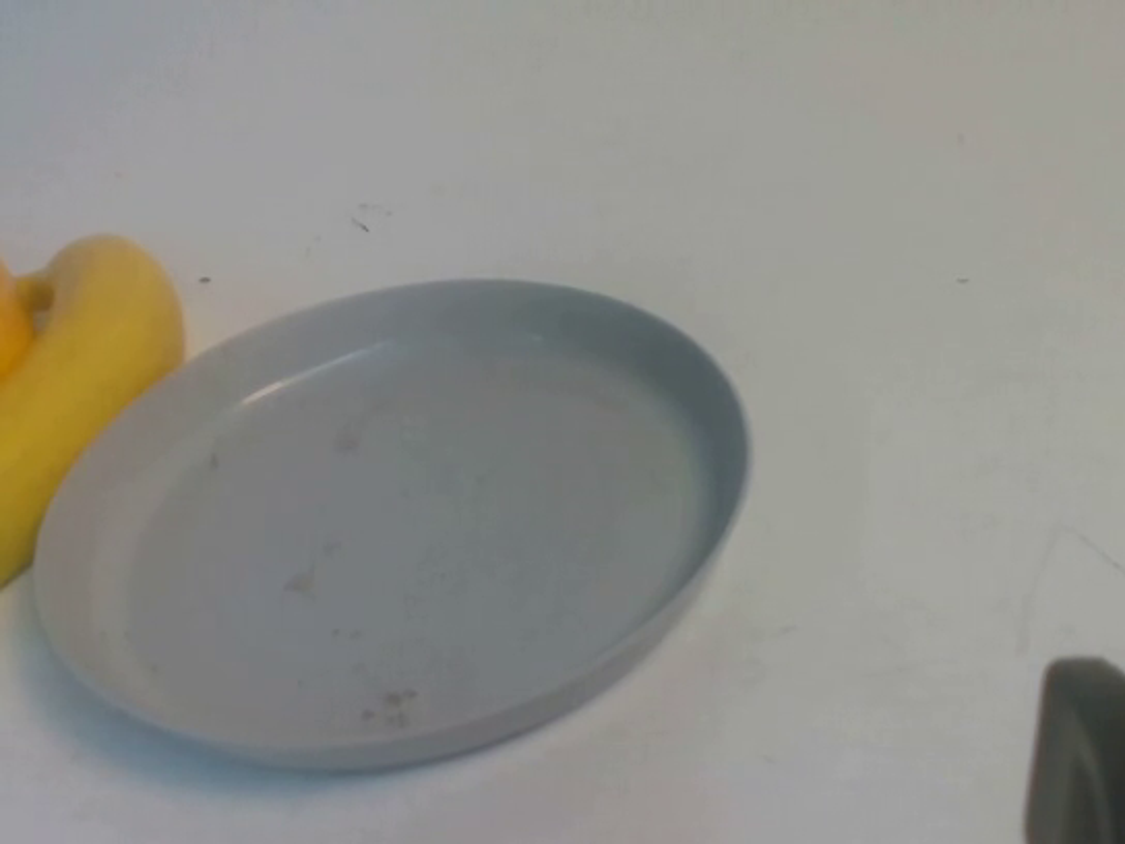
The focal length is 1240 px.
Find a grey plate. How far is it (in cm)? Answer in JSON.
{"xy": [396, 518], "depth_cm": 34.3}
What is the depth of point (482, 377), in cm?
38.7
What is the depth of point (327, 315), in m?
0.399
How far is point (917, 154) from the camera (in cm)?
47.7
